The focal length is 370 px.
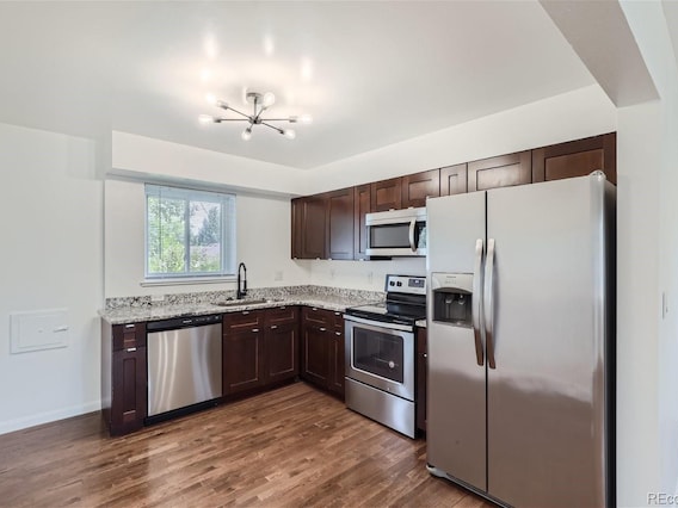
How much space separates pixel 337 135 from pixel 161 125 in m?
1.50

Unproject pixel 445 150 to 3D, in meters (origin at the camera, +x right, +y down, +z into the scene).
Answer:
(0.92, -0.89, 3.18)

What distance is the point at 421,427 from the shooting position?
2886 millimetres

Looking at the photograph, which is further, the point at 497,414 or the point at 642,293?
the point at 497,414

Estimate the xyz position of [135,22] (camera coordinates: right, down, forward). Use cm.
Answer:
(-95, -109, 173)

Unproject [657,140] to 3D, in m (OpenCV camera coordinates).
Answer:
(1.46, -0.52, 1.67)

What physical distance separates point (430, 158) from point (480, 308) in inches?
66.5

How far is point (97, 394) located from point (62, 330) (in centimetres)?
68

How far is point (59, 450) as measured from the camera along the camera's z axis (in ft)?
9.02

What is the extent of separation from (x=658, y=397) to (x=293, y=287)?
151 inches

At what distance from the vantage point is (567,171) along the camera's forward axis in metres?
2.39

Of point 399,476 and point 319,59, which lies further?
point 399,476

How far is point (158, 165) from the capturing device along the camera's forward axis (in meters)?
3.45

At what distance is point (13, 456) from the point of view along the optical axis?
2.67 m

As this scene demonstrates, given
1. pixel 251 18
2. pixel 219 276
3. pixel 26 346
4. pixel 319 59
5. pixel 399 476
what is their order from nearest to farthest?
pixel 251 18, pixel 319 59, pixel 399 476, pixel 26 346, pixel 219 276

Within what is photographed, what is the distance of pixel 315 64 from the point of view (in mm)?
2116

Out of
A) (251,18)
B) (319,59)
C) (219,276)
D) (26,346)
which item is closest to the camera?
(251,18)

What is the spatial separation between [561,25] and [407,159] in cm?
231

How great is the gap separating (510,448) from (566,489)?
0.29 m

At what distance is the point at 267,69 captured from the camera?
2175 mm

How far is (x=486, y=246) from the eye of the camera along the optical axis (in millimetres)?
2127

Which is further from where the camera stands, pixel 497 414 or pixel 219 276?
pixel 219 276

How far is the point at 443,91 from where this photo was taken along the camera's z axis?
8.01ft
